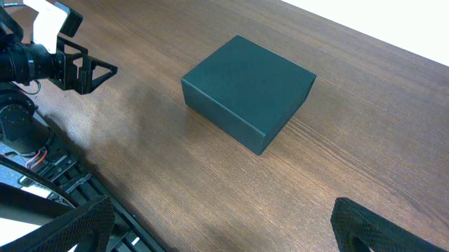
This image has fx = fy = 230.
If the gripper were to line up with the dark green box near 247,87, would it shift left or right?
right

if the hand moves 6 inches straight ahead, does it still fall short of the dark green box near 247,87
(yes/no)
yes

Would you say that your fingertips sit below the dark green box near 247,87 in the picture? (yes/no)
yes

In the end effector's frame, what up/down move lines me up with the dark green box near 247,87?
1.7 inches down

